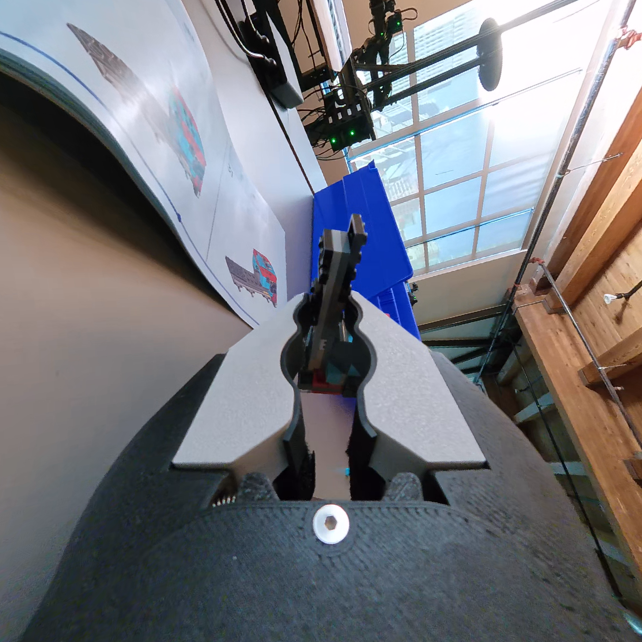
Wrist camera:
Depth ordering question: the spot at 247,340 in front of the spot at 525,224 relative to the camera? Yes
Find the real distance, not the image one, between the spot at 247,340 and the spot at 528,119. 3.77m
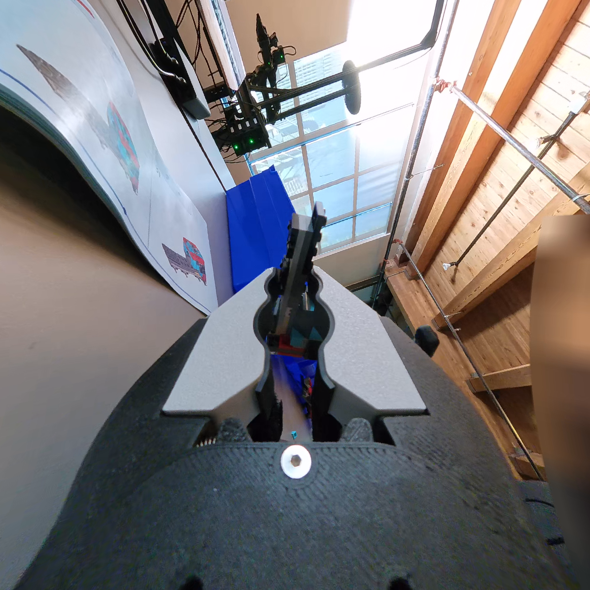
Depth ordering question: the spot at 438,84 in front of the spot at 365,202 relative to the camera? Yes
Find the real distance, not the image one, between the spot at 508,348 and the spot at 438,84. 3.55m
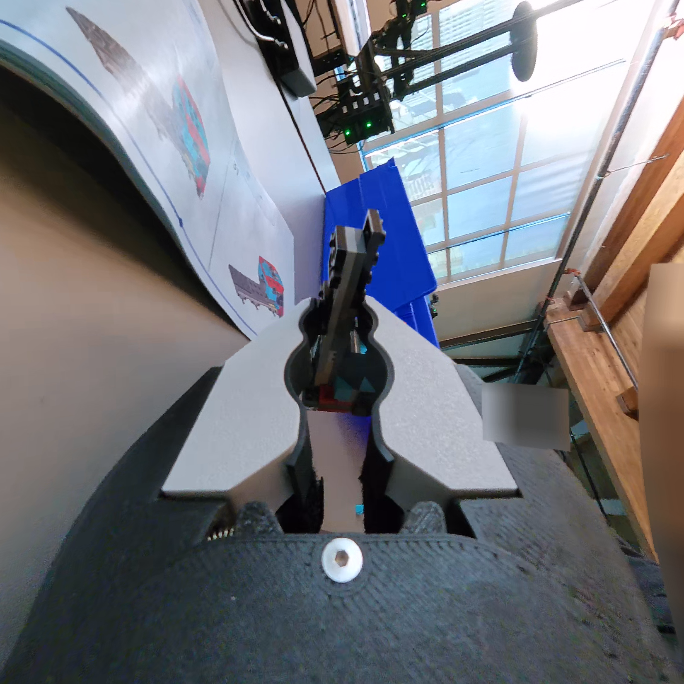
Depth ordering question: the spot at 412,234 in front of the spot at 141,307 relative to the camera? No
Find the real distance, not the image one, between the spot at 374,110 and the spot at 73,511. 1.50m
